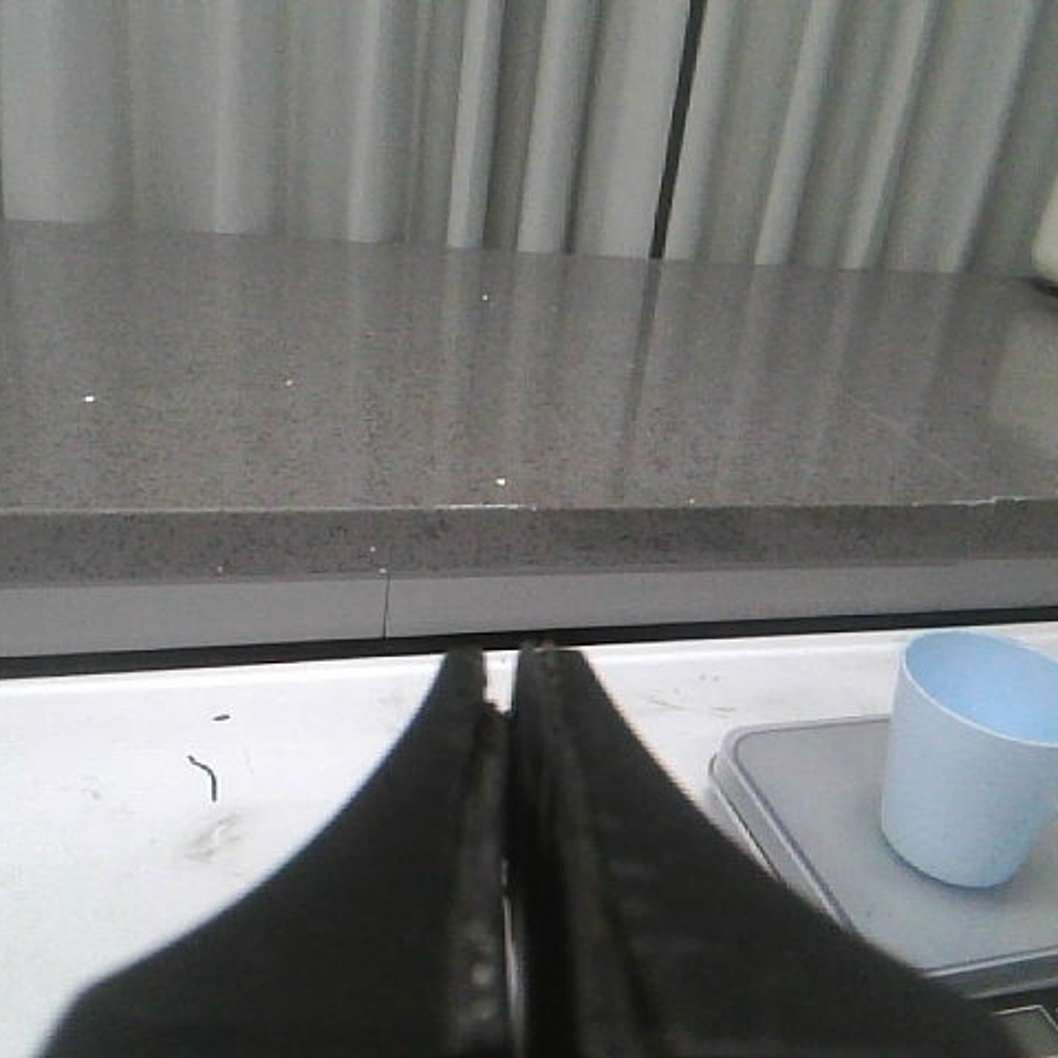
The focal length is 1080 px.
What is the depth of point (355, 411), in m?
0.70
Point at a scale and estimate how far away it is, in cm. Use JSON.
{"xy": [1054, 946], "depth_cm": 41.5}
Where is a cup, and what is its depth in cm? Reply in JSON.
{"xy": [1015, 750], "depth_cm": 39.8}
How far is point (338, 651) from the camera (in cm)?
61.2
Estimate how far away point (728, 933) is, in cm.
6.6
